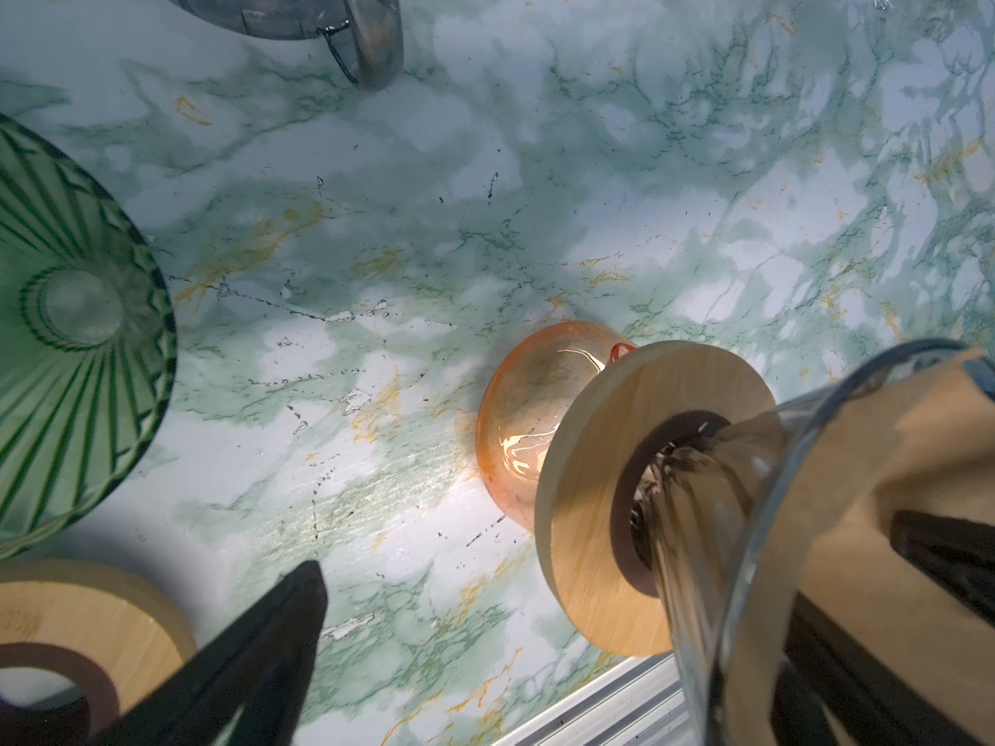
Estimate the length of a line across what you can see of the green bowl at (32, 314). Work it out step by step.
Physical span ≈ 8.2 cm
Edge pixels: (35, 134), (35, 542)
Span in the image = 542 − 134 = 408 px
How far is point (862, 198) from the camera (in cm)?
31.2
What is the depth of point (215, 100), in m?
0.16
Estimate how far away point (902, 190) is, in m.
0.33
